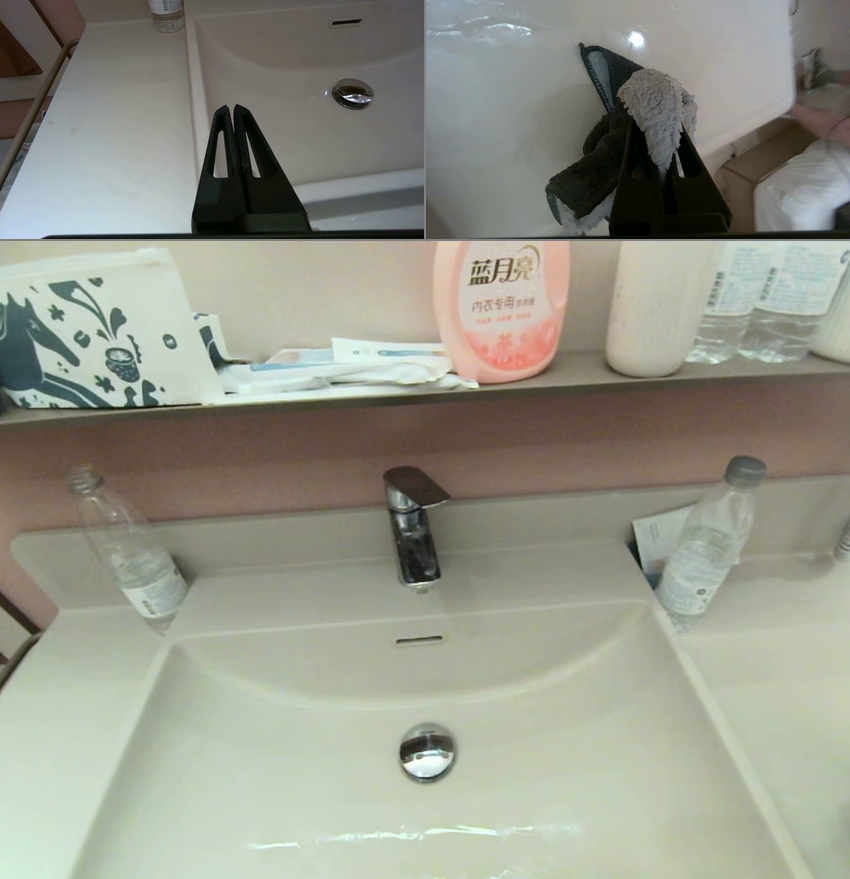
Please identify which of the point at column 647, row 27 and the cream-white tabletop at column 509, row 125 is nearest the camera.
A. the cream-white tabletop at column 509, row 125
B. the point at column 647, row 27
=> A.
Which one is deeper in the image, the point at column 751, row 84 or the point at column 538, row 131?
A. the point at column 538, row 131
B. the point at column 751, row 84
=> B.
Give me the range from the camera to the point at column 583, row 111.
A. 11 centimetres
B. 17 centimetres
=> B.
